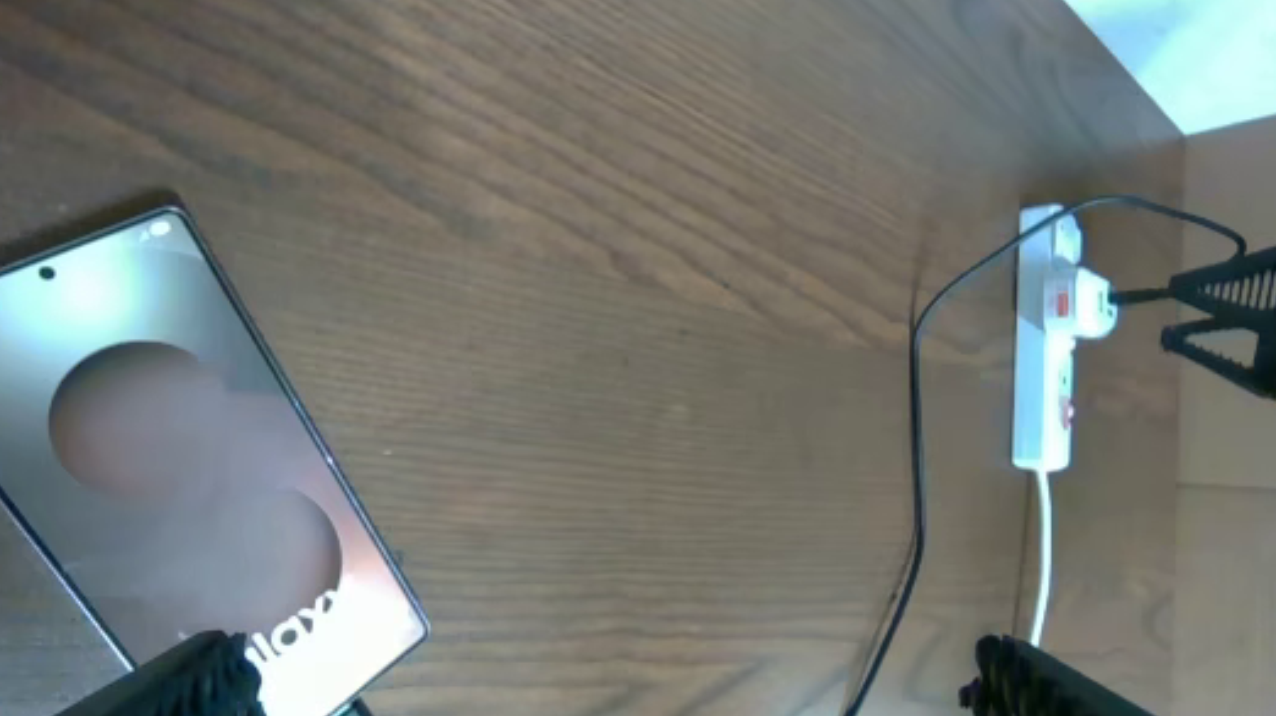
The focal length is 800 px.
If I'm looking through this camera, how far away is the phone? A rough figure will do. Answer: Maybe 215 millimetres.
I'm curious how long the phone is. A rough figure will do. Answer: Maybe 160 millimetres.
